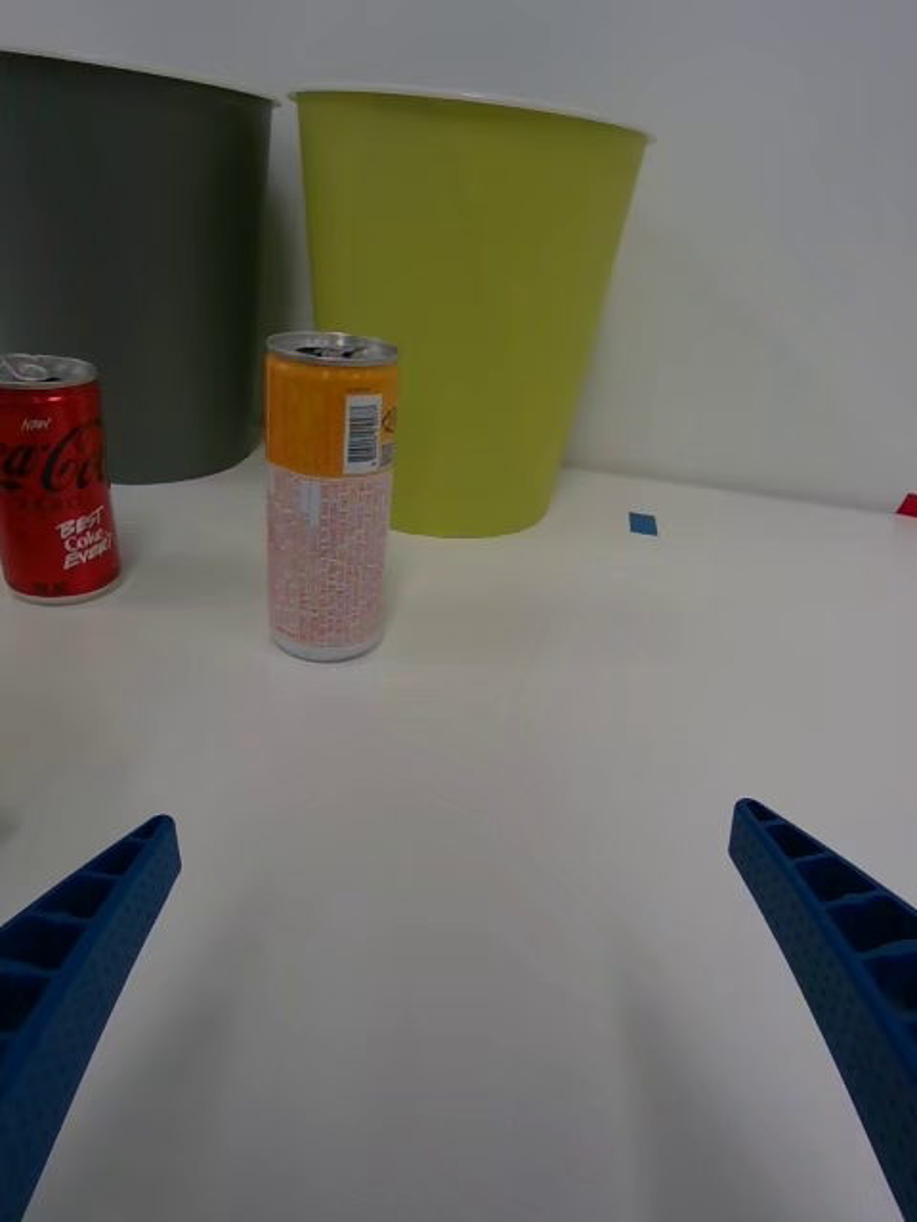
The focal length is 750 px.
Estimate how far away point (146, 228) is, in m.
0.413
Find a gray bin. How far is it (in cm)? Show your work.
Location: (125, 270)
Opposite edges: (118, 484), (136, 73)
Apparent size = √((136 − 118)² + (484 − 73)²) = 411 px
Real size ≈ 22.7 cm
Depth = focal length × real size / apparent size = 750 × 22.7 / 411 = 41.4 cm
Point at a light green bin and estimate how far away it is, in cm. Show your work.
Location: (469, 308)
Opposite edges: (424, 533), (472, 100)
Apparent size = √((472 − 424)² + (533 − 100)²) = 436 px
Real size ≈ 22.6 cm
Depth = focal length × real size / apparent size = 750 × 22.6 / 436 = 38.9 cm
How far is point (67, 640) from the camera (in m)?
0.330
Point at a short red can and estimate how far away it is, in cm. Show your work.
Location: (54, 480)
Opposite edges: (61, 358), (61, 600)
Apparent size = 600 − 358 = 242 px
Real size ≈ 11.0 cm
Depth = focal length × real size / apparent size = 750 × 11.0 / 242 = 34.1 cm
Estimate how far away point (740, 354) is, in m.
0.569
